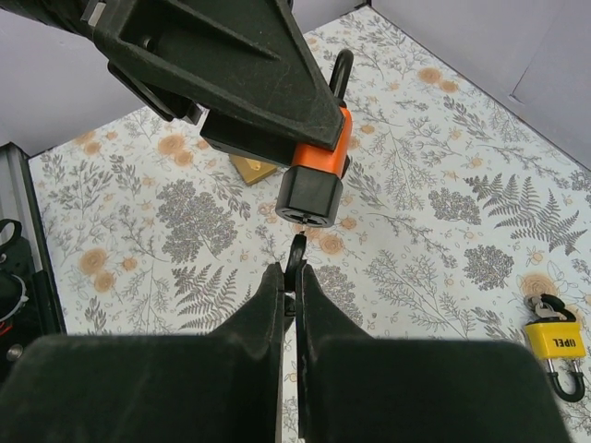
1. The spot at pixel (297,247) and point (475,124): which one is nearer to the camera?
the spot at pixel (297,247)
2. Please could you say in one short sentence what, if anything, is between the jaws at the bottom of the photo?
A thin, black, strap-like piece is between the jaws.
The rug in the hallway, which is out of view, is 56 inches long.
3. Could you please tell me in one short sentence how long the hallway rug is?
The hallway rug is 56 inches long.
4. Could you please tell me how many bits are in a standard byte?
Eight bits
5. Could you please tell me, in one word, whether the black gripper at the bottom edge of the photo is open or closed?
Closed
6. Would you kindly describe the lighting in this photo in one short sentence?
The lighting is soft and even enough to show the patterned surface clearly.
